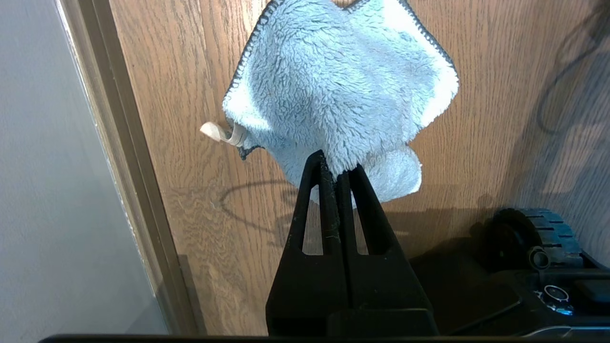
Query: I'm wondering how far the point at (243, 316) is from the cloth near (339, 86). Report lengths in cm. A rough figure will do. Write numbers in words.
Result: Sixty-four centimetres.
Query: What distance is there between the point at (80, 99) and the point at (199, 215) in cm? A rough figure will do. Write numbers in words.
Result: Twenty-five centimetres.
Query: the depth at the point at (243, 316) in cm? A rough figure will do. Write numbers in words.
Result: Sixty-six centimetres.
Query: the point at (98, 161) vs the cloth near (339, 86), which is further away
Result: The point at (98, 161).
